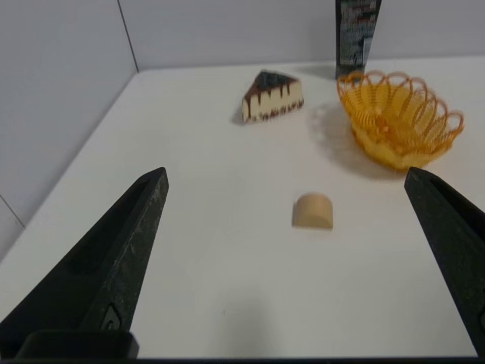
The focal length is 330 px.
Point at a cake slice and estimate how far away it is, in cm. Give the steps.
Location: (272, 96)
Edges: (266, 71), (274, 117)
Span in pixels = √((274 − 266)² + (117 − 71)²) = 47 px
True span ≈ 6.6 cm
Distance from the camera = focal length × true span / span in pixels = 330 × 6.6 / 47 = 46.3 cm
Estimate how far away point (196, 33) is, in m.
0.60
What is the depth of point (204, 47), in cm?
61.3
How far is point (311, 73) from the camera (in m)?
0.59
